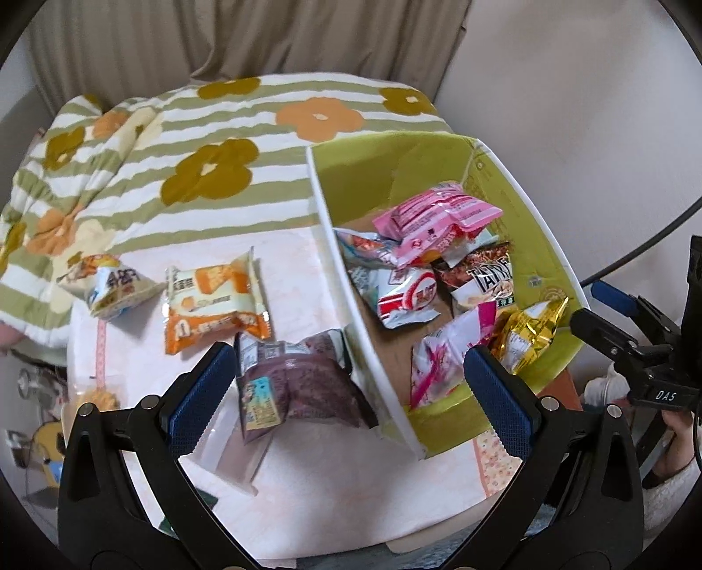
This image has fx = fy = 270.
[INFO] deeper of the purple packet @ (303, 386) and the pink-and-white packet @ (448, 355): the pink-and-white packet
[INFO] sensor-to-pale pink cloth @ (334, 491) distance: 21.4 centimeters
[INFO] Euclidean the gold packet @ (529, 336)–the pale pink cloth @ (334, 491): 26.0 centimeters
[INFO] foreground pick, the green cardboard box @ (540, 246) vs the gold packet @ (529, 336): the gold packet
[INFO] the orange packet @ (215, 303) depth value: 24.3 centimeters
